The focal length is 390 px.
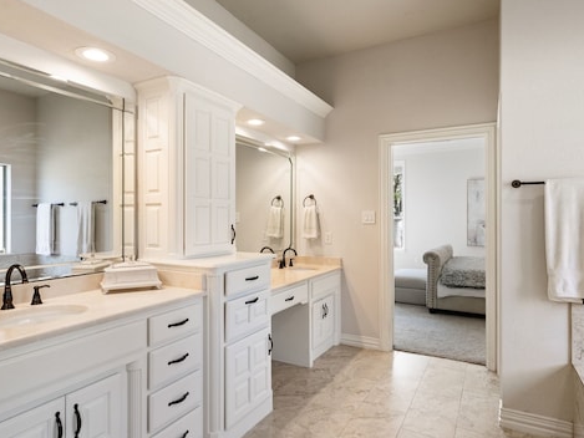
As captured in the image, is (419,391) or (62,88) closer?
(62,88)

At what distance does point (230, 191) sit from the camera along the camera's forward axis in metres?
2.68

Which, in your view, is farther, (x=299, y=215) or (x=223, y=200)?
(x=299, y=215)

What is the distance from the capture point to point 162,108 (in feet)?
7.28

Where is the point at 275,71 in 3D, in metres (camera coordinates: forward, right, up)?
(2.99, -0.13, 1.15)

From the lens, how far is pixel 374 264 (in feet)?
12.5

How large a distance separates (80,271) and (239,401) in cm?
116

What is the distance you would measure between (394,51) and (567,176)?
2.05 metres

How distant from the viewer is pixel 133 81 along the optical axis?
222cm

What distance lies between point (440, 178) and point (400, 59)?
3.67 m

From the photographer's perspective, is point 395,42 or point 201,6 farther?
point 395,42

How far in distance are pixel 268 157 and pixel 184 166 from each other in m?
1.57

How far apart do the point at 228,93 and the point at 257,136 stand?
0.94m

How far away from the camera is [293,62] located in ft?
13.7

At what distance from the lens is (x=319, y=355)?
3.54 meters

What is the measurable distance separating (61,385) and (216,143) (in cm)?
165

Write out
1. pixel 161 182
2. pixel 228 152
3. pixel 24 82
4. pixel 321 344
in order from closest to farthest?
pixel 24 82
pixel 161 182
pixel 228 152
pixel 321 344

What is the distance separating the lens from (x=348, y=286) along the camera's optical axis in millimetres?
3955

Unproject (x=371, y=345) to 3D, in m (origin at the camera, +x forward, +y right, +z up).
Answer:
(3.83, 0.77, -1.23)

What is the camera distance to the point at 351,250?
12.9 feet

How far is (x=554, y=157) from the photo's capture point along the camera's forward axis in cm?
235

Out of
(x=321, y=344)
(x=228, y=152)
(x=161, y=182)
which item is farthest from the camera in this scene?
(x=321, y=344)

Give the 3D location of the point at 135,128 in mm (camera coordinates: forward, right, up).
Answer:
(2308, -972, 558)
